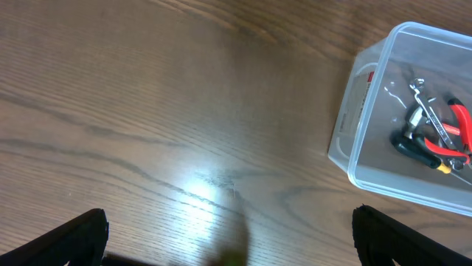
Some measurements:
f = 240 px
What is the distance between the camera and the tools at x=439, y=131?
around 35.7 cm
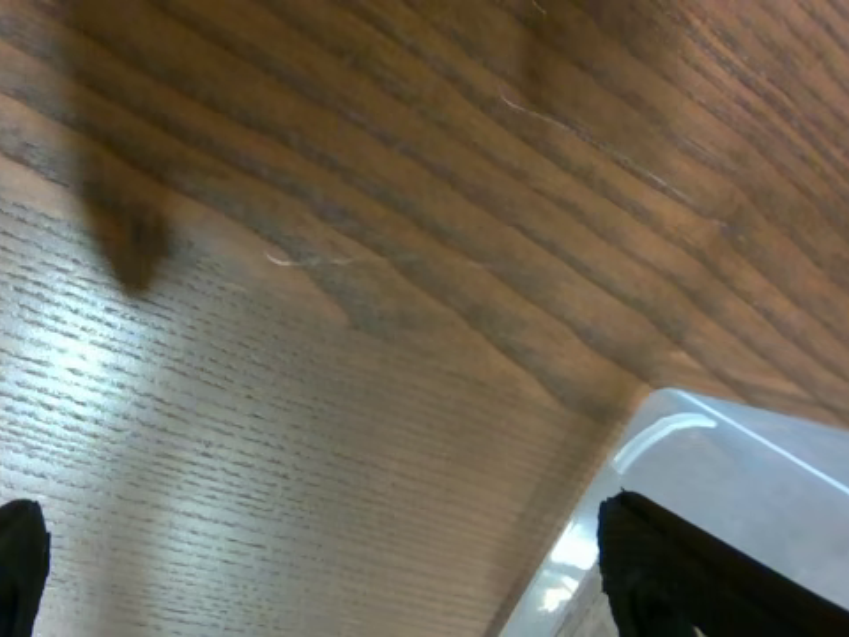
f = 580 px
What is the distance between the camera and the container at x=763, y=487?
around 22.2 cm
